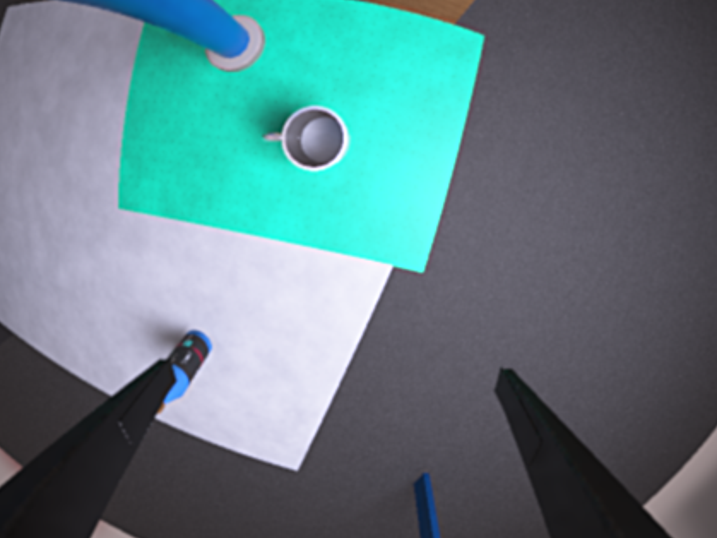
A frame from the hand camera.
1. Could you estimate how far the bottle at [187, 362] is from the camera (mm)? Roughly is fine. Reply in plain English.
The estimated depth of the bottle at [187, 362] from the camera is 494 mm.
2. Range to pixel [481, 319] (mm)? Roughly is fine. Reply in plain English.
Relative to the camera, pixel [481, 319] sits at a depth of 1276 mm.
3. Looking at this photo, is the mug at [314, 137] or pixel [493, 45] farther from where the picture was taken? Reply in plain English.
Depth comparison of the mug at [314, 137] and pixel [493, 45]: the farther is pixel [493, 45].
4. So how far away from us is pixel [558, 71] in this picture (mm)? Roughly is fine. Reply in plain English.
Relative to the camera, pixel [558, 71] sits at a depth of 926 mm.
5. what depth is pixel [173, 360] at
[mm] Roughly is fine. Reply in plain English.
From the viewpoint of this photo, pixel [173, 360] is 478 mm away.
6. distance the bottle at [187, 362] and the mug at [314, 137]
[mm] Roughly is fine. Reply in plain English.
From the bottle at [187, 362] to the mug at [314, 137] it is 409 mm.
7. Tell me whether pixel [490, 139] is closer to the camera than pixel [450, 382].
Yep
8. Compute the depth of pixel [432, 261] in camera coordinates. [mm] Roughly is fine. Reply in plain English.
Pixel [432, 261] appears at a camera distance of 1191 mm.
